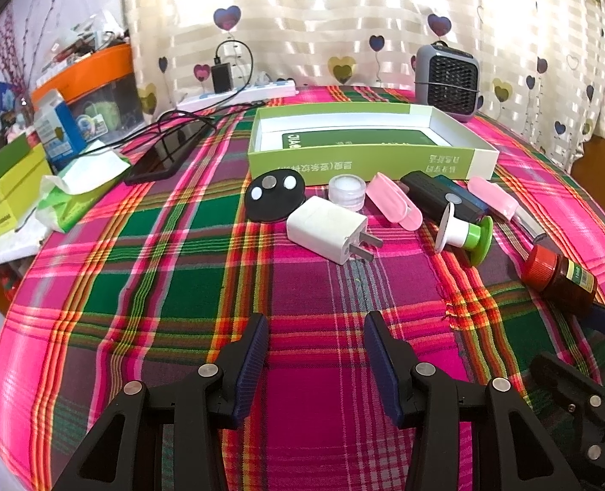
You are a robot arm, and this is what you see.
Looking through the camera, the spot at (345,294) is about 138 mm away.
Relative to the camera, the spot at (288,230) sits at a depth of 160 mm.
The spot at (215,205) lies at roughly 205 mm from the camera.
Between the spot at (215,205) and the spot at (288,230), the distance is 81 mm.
Between the spot at (366,240) and the spot at (193,388), the object deeper in the scene is the spot at (366,240).
From where the picture was taken, the spot at (188,232) is about 184 mm away.
The camera is separated from the spot at (358,285) by 141 mm.
